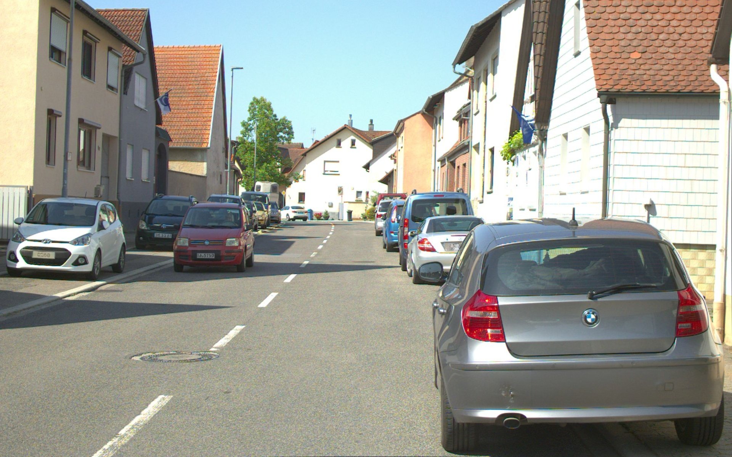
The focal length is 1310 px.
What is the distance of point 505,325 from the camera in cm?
749

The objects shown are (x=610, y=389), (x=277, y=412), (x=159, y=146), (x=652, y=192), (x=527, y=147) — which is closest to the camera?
(x=610, y=389)

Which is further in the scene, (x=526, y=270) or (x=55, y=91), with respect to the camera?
(x=55, y=91)

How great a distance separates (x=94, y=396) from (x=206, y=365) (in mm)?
1938

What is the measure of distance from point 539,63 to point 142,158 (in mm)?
21453

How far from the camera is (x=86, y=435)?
8.61 metres

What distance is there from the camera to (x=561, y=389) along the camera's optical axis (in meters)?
7.37

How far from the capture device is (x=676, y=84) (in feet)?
67.3

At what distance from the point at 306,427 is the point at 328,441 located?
0.59 meters

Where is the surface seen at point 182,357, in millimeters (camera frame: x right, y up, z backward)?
(-1818, -1333, -13129)

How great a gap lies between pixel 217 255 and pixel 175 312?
33.7 ft

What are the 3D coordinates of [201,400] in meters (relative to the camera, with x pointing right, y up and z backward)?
(-1.27, -1.37, -10.23)

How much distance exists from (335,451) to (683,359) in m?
2.21

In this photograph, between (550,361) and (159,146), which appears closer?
(550,361)

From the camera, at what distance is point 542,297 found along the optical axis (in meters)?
7.51

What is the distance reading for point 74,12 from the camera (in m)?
37.8

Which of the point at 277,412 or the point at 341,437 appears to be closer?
the point at 341,437

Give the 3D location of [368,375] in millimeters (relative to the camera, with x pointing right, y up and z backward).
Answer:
(42, -1352, -11731)

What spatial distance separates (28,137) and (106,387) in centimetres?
2561

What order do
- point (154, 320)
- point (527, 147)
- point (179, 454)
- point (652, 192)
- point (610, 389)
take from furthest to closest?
point (527, 147), point (652, 192), point (154, 320), point (179, 454), point (610, 389)

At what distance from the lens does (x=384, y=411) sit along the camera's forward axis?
9768mm

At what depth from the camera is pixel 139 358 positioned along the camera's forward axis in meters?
12.8

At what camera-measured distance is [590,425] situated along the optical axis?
7.33 metres
